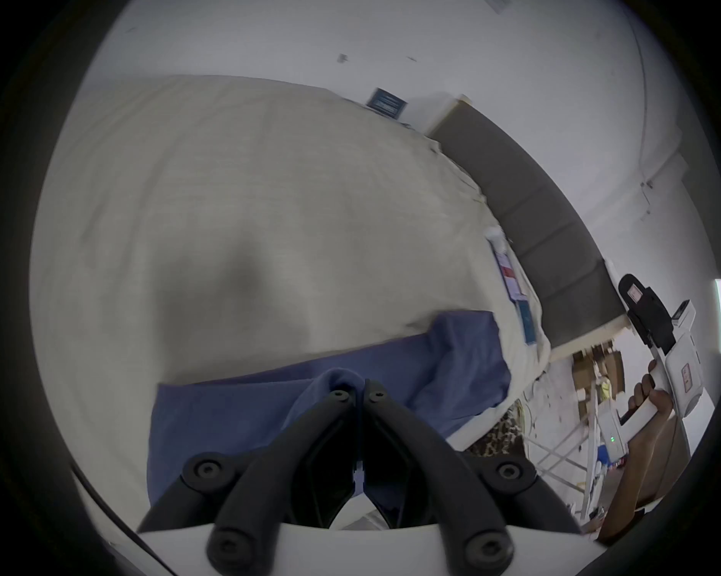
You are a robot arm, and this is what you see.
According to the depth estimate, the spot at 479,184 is 0.700 meters from the camera.
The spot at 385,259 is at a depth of 0.316 meters.
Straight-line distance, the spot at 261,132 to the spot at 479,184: 0.764 meters.
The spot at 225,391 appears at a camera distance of 0.140 meters.
